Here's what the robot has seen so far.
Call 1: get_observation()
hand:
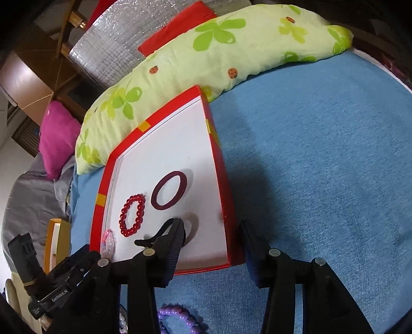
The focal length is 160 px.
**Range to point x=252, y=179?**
15.0 cm

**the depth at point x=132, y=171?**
27.2 cm

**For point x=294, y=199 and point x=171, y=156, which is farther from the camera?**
point x=171, y=156

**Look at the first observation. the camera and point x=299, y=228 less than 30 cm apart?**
yes

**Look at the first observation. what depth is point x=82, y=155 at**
35.1 cm

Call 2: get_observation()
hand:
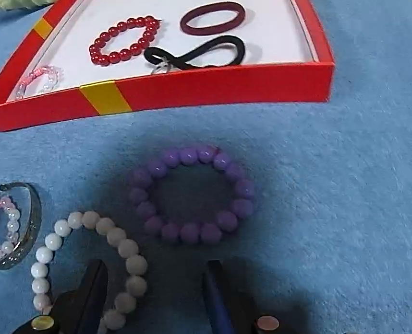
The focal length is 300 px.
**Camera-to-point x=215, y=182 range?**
14.9 cm

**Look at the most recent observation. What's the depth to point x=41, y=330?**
6.4 cm

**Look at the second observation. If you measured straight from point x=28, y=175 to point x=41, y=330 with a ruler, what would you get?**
14.1 cm

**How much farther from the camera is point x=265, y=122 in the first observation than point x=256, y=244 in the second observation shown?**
4.5 cm

